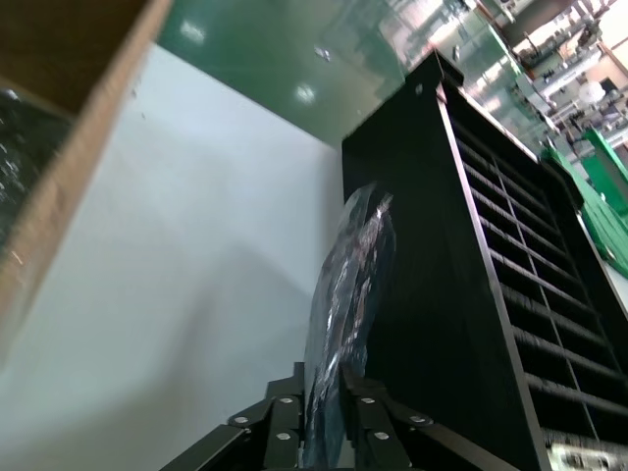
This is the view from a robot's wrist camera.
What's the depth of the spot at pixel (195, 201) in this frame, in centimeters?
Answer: 33.7 cm
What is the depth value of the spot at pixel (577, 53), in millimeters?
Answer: 5464 mm
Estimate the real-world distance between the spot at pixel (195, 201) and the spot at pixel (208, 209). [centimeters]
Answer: 1.3 cm
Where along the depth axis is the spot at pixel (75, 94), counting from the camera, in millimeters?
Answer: 282 mm
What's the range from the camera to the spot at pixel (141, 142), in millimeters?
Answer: 331 mm
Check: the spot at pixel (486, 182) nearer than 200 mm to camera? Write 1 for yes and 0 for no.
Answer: 0
